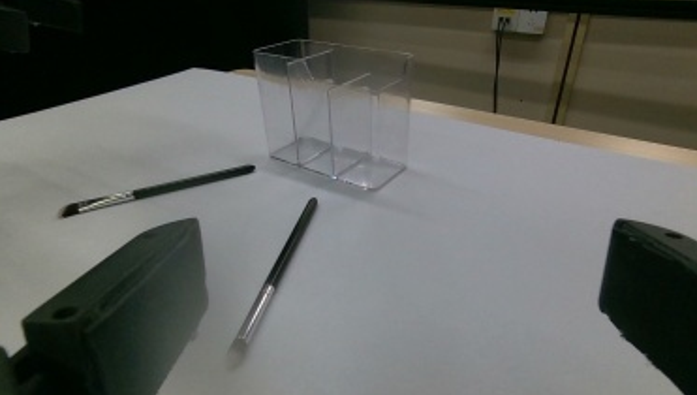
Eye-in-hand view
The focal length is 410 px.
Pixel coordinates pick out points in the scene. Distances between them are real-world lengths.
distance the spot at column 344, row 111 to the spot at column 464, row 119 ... 10 inches.
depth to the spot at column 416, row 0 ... 46 inches.
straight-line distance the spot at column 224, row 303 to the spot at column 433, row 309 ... 5 inches.
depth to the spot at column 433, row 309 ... 9 inches.
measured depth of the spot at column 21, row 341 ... 9 inches.
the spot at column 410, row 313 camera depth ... 9 inches.
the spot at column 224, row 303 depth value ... 9 inches.
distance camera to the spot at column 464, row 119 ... 21 inches.
